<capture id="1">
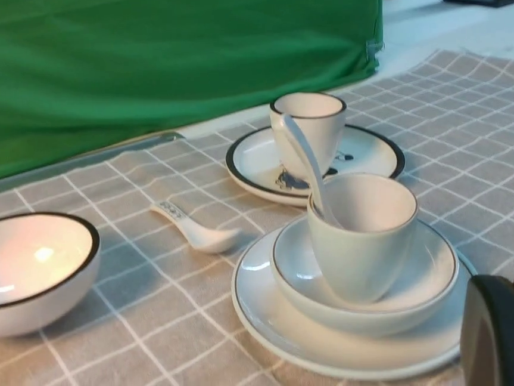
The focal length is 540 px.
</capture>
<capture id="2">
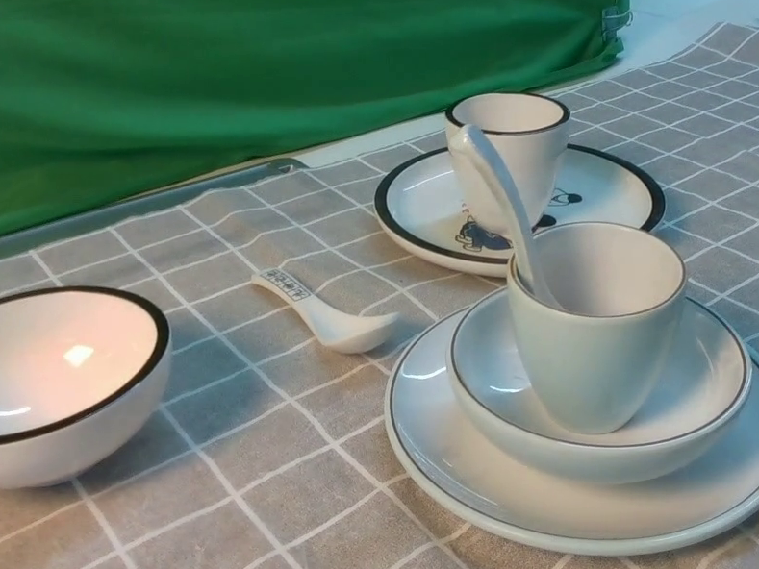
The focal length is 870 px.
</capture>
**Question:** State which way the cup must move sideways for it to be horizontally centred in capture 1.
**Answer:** left

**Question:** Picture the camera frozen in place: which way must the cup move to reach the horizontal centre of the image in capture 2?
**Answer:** left

